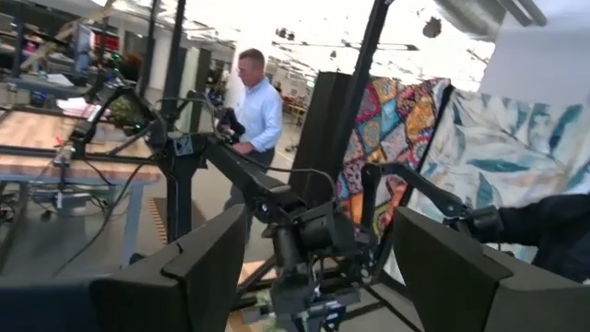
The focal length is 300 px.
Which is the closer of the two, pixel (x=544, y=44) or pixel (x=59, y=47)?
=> pixel (x=59, y=47)
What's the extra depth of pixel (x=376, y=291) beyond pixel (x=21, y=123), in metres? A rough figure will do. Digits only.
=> 0.8
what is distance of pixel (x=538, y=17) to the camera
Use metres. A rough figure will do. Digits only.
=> 2.9
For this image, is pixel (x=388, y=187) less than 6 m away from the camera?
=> yes
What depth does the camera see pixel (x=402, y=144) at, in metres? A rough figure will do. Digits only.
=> 2.6
